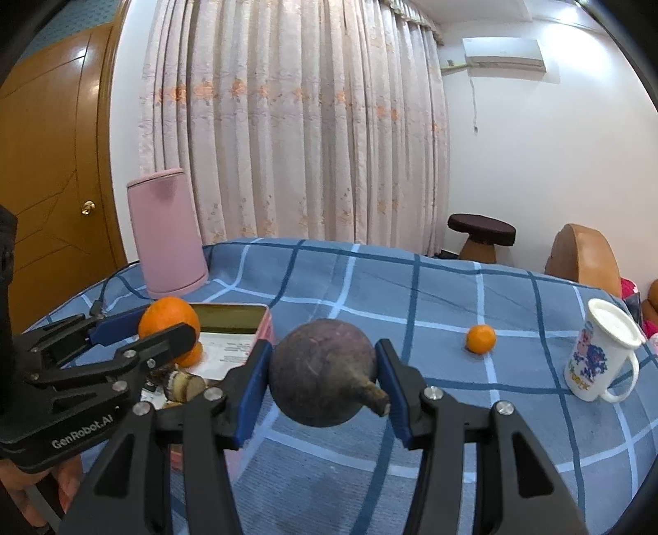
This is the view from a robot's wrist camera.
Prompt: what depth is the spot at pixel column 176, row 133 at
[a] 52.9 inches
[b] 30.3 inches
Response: b

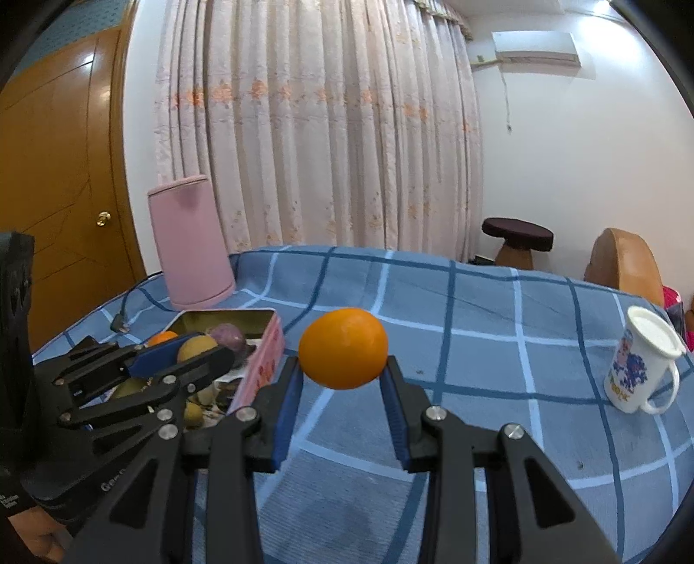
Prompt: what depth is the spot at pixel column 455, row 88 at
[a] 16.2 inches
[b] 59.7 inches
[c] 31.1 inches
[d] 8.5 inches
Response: b

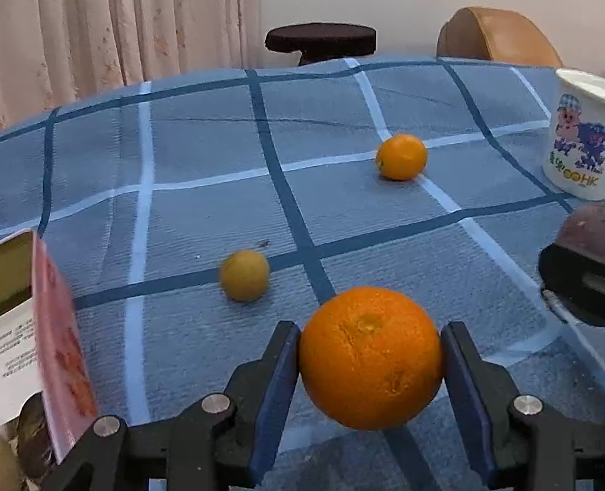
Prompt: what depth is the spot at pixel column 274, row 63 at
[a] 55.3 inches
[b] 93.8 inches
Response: b

